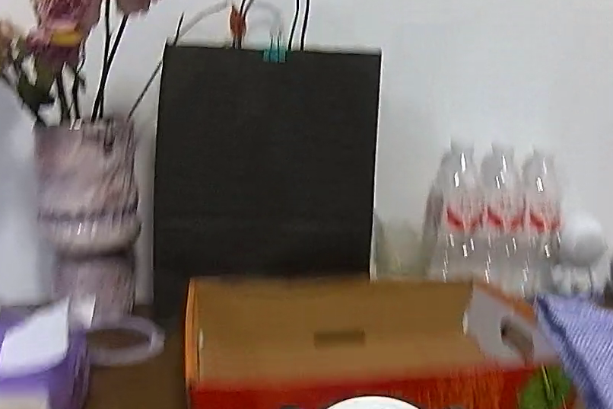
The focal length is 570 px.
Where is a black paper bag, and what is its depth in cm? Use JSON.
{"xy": [265, 148], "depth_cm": 62.5}
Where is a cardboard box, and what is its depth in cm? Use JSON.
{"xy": [262, 344], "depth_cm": 62.0}
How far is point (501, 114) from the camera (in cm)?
78.6
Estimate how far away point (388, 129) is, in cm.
75.9
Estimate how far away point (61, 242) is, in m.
0.582
